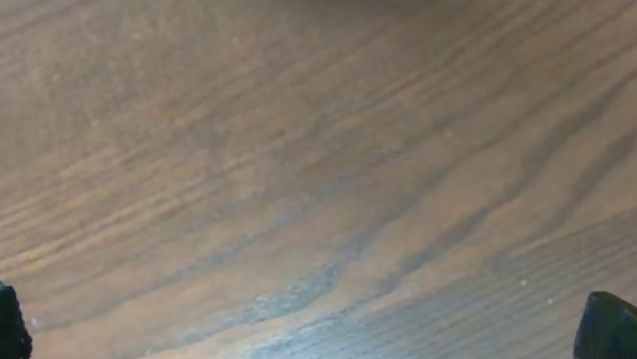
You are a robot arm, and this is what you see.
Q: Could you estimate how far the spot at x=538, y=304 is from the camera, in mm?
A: Roughly 264 mm.
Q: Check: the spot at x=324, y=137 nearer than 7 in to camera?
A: No.
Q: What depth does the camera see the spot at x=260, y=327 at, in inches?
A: Roughly 10.8 in.
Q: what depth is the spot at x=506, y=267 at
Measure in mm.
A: Roughly 265 mm.
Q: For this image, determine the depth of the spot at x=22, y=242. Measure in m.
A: Roughly 0.287 m.
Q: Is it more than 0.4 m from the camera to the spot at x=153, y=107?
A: No.
